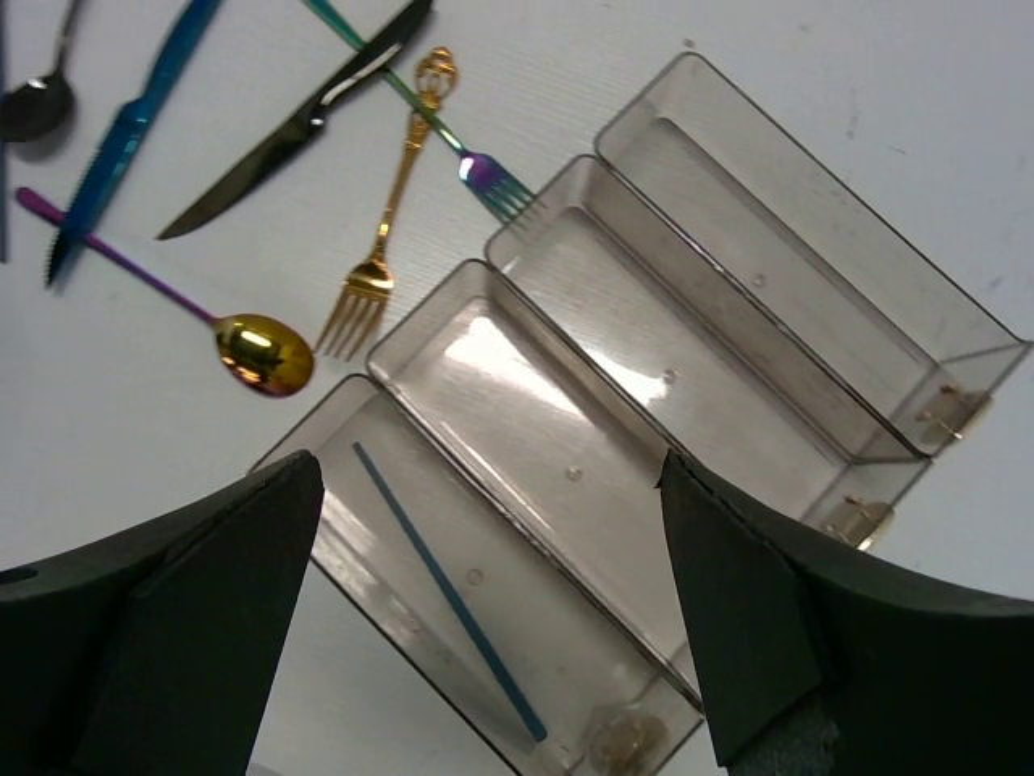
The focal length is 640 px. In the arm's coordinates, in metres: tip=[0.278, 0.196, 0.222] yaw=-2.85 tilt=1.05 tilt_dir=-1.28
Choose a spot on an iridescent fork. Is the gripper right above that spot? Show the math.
Iridescent fork: at (490, 181)
Going straight down, the gripper lands at: (505, 485)
Error right in the picture ~ -0.012 m
Error up in the picture ~ 0.177 m
Picture right, in the arm's axes = (cos(yaw), sin(yaw)) = (cos(-2.85), sin(-2.85)) = (-0.958, -0.287)
Picture up, in the arm's axes = (-sin(yaw), cos(yaw)) = (0.287, -0.958)
Move = error right * picture right + error up * picture up = -0.012 * (-0.958, -0.287) + 0.177 * (0.287, -0.958) = (0.062, -0.166) m
Target = tip + move = (0.278, 0.196) + (0.062, -0.166) = (0.340, 0.030) m
Distance to move = sqrt(0.062**2 + (-0.166)**2) = 0.177 m
Lined up (within 0.02 m)? 0.177 >= 0.02, so no
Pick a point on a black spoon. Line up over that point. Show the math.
Black spoon: at (41, 104)
Going straight down, the gripper lands at: (505, 485)
Error right in the picture ~ -0.269 m
Error up in the picture ~ 0.213 m
Picture right, in the arm's axes = (cos(yaw), sin(yaw)) = (cos(-2.85), sin(-2.85)) = (-0.958, -0.287)
Picture up, in the arm's axes = (-sin(yaw), cos(yaw)) = (0.287, -0.958)
Move = error right * picture right + error up * picture up = -0.269 * (-0.958, -0.287) + 0.213 * (0.287, -0.958) = (0.319, -0.127) m
Target = tip + move = (0.278, 0.196) + (0.319, -0.127) = (0.597, 0.069) m
Distance to move = sqrt(0.319**2 + (-0.127)**2) = 0.343 m
Already lined up (within 0.02 m)? 0.343 >= 0.02, so no
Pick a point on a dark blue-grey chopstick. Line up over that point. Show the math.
Dark blue-grey chopstick: at (529, 718)
Going straight down, the gripper lands at: (505, 485)
Error right in the picture ~ 0.014 m
Error up in the picture ~ -0.124 m
Picture right, in the arm's axes = (cos(yaw), sin(yaw)) = (cos(-2.85), sin(-2.85)) = (-0.958, -0.287)
Picture up, in the arm's axes = (-sin(yaw), cos(yaw)) = (0.287, -0.958)
Move = error right * picture right + error up * picture up = 0.014 * (-0.958, -0.287) + (-0.124) * (0.287, -0.958) = (-0.049, 0.115) m
Target = tip + move = (0.278, 0.196) + (-0.049, 0.115) = (0.229, 0.311) m
Distance to move = sqrt((-0.049)**2 + 0.115**2) = 0.125 m
Already lined up (within 0.02 m)? 0.125 >= 0.02, so no
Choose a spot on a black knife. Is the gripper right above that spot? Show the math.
Black knife: at (302, 128)
Going straight down, the gripper lands at: (505, 485)
Error right in the picture ~ -0.123 m
Error up in the picture ~ 0.207 m
Picture right, in the arm's axes = (cos(yaw), sin(yaw)) = (cos(-2.85), sin(-2.85)) = (-0.958, -0.287)
Picture up, in the arm's axes = (-sin(yaw), cos(yaw)) = (0.287, -0.958)
Move = error right * picture right + error up * picture up = -0.123 * (-0.958, -0.287) + 0.207 * (0.287, -0.958) = (0.177, -0.163) m
Target = tip + move = (0.278, 0.196) + (0.177, -0.163) = (0.455, 0.033) m
Distance to move = sqrt(0.177**2 + (-0.163)**2) = 0.241 m
Lined up (within 0.02 m)? 0.241 >= 0.02, so no
